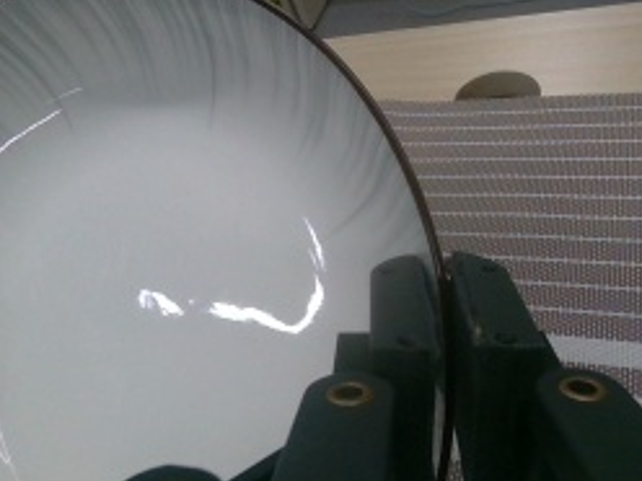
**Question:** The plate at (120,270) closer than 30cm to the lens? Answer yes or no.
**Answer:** Yes.

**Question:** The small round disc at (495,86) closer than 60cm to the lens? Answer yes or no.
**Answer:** Yes.

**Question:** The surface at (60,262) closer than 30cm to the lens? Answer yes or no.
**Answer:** Yes.

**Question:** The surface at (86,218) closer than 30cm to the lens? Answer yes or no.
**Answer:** Yes.

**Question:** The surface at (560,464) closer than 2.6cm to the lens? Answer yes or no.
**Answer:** No.

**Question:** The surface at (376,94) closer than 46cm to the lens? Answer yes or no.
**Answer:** Yes.

